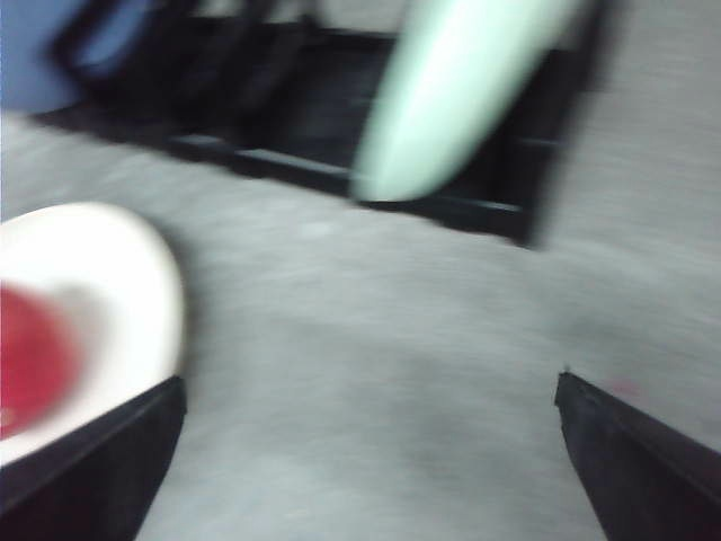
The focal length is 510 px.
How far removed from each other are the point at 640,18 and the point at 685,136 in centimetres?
9.1

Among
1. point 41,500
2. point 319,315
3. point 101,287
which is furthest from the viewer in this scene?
point 101,287

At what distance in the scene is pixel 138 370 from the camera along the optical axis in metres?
0.263

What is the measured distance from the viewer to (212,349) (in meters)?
0.268

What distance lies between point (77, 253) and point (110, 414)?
263mm

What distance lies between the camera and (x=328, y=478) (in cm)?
22.5

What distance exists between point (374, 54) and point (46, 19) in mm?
194

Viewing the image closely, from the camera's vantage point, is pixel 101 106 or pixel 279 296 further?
pixel 101 106

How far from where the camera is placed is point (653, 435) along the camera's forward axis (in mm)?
91

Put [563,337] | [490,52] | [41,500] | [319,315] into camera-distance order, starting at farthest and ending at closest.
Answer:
[319,315]
[563,337]
[490,52]
[41,500]

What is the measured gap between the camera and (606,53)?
0.968 ft

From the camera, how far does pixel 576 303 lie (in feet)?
0.767

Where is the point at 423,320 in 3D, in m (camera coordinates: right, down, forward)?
(0.026, 0.025, 0.247)

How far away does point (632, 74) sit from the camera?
0.284 m

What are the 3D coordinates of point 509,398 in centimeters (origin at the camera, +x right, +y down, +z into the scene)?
(6.1, 5.6, 22.2)

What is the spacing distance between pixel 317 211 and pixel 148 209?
0.116 meters

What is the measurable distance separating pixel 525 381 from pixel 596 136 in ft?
0.455

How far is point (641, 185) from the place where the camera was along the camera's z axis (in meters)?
0.253

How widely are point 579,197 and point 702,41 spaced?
0.407 feet

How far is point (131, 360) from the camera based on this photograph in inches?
10.62

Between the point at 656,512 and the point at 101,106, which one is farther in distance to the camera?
the point at 101,106

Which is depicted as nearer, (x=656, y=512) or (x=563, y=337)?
(x=656, y=512)

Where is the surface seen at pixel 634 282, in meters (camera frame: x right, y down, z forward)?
(0.120, 0.006, 0.232)
